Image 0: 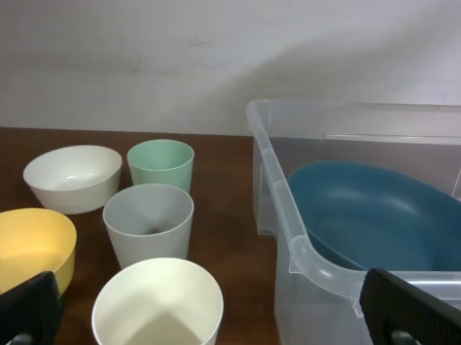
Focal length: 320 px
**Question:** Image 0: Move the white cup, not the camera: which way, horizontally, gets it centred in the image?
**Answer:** right

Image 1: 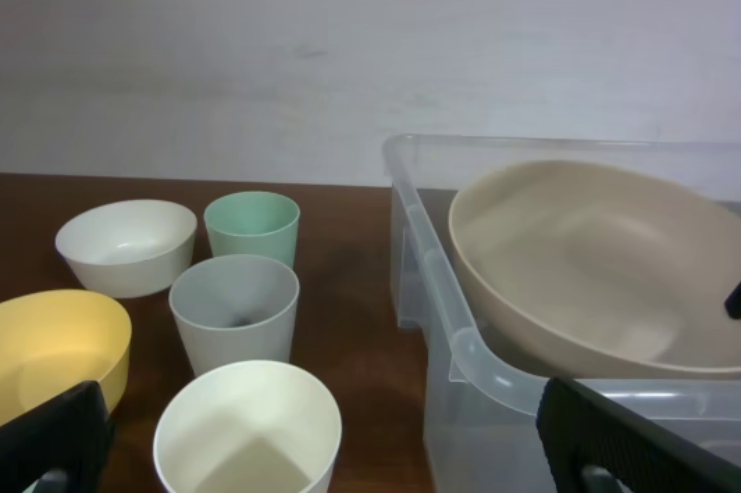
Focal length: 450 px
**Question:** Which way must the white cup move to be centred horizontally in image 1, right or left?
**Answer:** right

